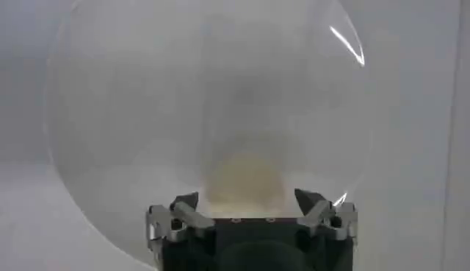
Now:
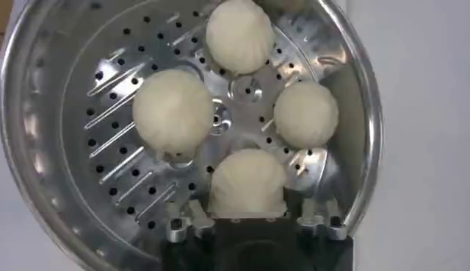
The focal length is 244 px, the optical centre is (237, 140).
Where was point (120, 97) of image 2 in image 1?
out of view
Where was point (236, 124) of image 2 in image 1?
out of view
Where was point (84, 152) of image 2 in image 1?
out of view
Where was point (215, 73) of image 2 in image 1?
out of view
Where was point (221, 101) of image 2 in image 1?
out of view
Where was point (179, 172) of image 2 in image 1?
out of view
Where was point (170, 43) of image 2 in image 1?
out of view
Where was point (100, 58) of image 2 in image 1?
out of view
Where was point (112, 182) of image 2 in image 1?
out of view
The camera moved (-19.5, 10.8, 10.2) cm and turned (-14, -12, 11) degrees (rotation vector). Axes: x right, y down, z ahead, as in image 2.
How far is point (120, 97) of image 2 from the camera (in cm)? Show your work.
Same point in image 1: out of view, so can't triangulate
Depth by eye ≈ 17.7 cm
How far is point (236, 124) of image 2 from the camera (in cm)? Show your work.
Same point in image 1: out of view, so can't triangulate
Depth by eye ≈ 19.6 cm
